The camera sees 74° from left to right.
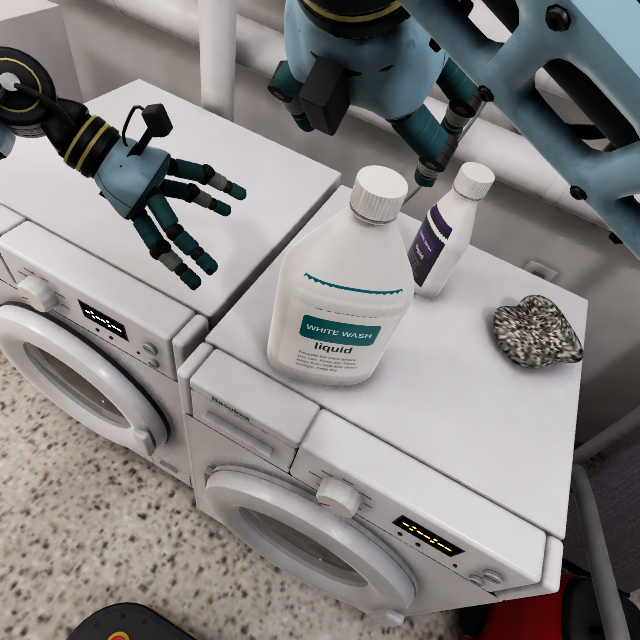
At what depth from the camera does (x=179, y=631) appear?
91.0cm

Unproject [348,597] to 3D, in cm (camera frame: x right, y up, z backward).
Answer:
(6.2, -60.0, -92.2)

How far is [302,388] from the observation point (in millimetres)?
654

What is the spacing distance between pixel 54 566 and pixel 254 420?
0.947 metres

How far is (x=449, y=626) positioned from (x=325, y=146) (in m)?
1.449

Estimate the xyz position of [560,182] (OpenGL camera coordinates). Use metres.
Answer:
(0.529, 0.303, -0.938)

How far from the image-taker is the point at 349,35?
176 millimetres

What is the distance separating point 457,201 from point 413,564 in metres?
0.613

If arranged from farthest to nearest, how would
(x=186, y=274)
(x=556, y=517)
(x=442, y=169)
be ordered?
(x=556, y=517), (x=186, y=274), (x=442, y=169)

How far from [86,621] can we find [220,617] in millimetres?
367

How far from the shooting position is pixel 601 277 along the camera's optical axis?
117.8 centimetres

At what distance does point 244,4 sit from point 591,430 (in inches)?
70.45

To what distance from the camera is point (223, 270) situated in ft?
2.517

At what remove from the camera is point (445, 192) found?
121.8cm

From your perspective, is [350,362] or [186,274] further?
[350,362]

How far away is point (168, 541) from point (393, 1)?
54.14 inches

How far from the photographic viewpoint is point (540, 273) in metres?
1.238

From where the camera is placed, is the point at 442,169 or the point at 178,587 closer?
the point at 442,169

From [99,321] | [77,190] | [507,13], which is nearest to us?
[507,13]

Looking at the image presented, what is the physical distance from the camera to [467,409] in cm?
68.8

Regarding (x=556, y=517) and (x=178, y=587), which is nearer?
(x=556, y=517)

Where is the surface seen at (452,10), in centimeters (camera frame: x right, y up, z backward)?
(3.7, 8.6, -11.8)

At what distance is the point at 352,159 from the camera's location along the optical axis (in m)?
1.281
